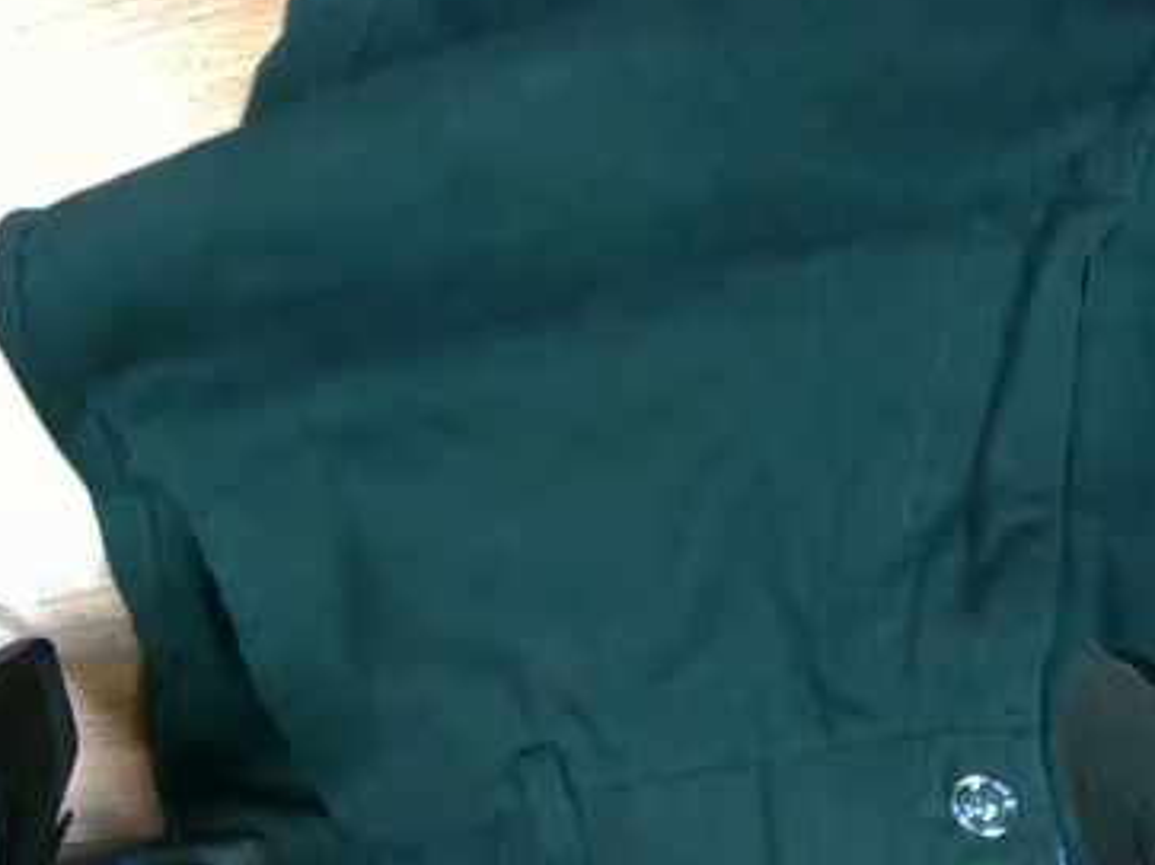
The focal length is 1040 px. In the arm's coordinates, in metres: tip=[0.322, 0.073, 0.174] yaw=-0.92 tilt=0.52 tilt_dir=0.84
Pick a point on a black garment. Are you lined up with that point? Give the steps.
Black garment: at (875, 269)
Going straight down, the gripper lands at: (665, 503)
Gap right in the picture ≈ 0.056 m
Gap up in the picture ≈ 0.063 m
Picture right, in the arm's axes = (cos(yaw), sin(yaw)) = (cos(-0.92), sin(-0.92)) = (0.606, -0.796)
Picture up, in the arm's axes = (-sin(yaw), cos(yaw)) = (0.796, 0.606)
Move = gap right × picture right + gap up × picture up = 0.056 × (0.606, -0.796) + 0.063 × (0.796, 0.606) = (0.084, -0.006) m
Target = tip + move = (0.322, 0.073) + (0.084, -0.006) = (0.406, 0.067) m
Length of the move = √(0.084² + (-0.006)²) = 0.084 m
Lined up (within 0.02 m)? 0.084 ≥ 0.02, so no
